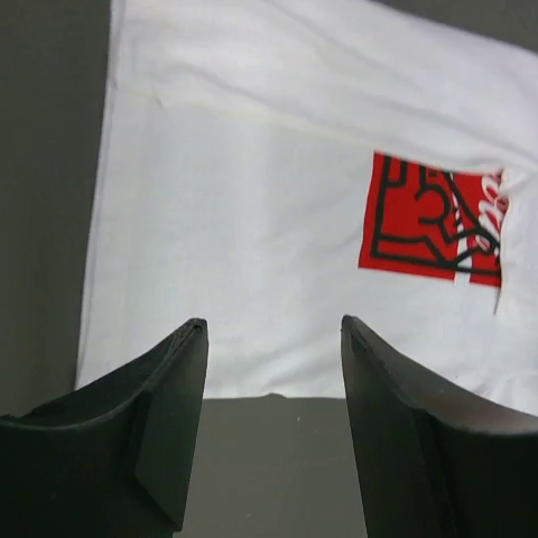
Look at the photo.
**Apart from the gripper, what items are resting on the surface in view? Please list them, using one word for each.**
Shirt

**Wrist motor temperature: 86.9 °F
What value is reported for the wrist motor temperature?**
86.9 °F

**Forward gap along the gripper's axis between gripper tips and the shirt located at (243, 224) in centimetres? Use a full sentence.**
The approach depth from the fingertips to the shirt located at (243, 224) is about 17.6cm.

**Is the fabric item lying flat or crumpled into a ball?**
It is lying mostly flat, with some creases and folds.

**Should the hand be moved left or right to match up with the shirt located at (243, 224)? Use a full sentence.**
For alignment with the shirt located at (243, 224), the direction of travel is left.

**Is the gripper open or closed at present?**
The gripper is open.

